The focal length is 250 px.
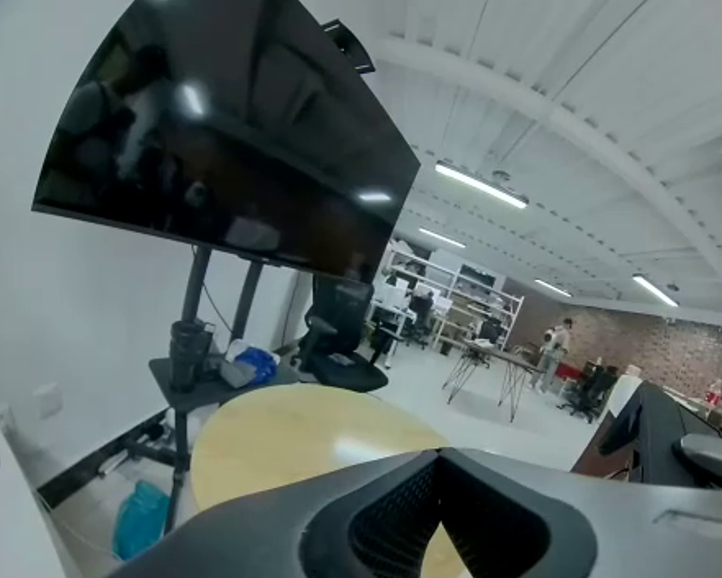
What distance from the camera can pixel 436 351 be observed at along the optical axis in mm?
4195

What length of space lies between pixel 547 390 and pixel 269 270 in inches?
187.89

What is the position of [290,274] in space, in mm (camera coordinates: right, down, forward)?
(-559, -119, 2005)

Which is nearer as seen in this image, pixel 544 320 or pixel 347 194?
pixel 347 194

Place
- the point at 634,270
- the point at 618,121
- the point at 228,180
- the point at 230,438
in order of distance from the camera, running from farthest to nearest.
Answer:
the point at 634,270
the point at 618,121
the point at 228,180
the point at 230,438

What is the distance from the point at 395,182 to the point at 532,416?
316.9cm

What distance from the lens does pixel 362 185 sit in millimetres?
944

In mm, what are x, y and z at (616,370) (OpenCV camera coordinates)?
(4006, 1265, 2443)

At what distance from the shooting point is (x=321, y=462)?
0.40 metres

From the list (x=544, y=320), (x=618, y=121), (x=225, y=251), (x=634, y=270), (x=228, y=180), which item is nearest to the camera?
(x=228, y=180)

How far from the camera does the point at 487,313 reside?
12.879 ft

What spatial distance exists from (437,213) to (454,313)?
190.8 cm

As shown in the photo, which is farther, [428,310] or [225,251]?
[428,310]

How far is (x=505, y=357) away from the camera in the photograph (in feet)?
7.41

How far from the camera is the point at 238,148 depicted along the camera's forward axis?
0.58m

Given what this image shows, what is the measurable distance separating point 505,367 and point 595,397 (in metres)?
1.97

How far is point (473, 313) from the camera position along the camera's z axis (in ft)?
13.22

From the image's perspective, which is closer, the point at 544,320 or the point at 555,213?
the point at 555,213

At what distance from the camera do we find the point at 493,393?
2.86m

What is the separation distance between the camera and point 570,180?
1.89 meters

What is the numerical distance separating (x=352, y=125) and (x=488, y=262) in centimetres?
426.1

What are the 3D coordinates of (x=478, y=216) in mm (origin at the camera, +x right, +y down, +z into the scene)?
(2038, -1343, 3997)

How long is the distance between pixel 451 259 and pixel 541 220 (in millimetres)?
1830
